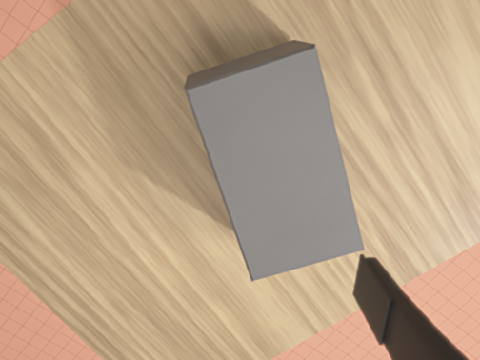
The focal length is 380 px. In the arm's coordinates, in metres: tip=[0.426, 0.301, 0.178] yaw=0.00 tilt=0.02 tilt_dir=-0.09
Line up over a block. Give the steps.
Block: pixel (276, 158)
Spot straight below the gripper: (185, 119)
Gap right in the picture ≈ 0.047 m
Gap up in the picture ≈ -0.006 m
Picture right, in the arm's axes = (cos(yaw), sin(yaw)) = (cos(0.00), sin(0.00)) = (1.000, 0.000)
Picture up, in the arm's axes = (-sin(yaw), cos(yaw)) = (0.000, 1.000)
Move = gap right × picture right + gap up × picture up = 0.047 × (1.000, 0.000) + (-0.006) × (0.000, 1.000) = (0.047, -0.006) m
Goal = tip + move = (0.426, 0.301) + (0.047, -0.006) = (0.473, 0.295) m
Distance to move = √(0.047² + (-0.006)²) = 0.047 m
Lined up to begin with (within 0.02 m)? 0.047 ≥ 0.02, so no
